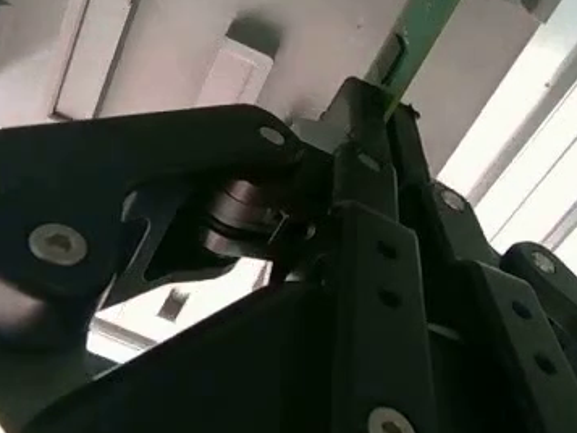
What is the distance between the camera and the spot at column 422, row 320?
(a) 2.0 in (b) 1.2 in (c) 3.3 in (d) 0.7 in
c
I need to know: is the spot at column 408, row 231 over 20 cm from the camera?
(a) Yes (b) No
b
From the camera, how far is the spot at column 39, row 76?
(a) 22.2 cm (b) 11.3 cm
a
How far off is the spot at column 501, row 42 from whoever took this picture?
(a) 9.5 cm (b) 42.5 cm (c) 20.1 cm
c
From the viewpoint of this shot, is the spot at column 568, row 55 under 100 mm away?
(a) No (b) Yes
a
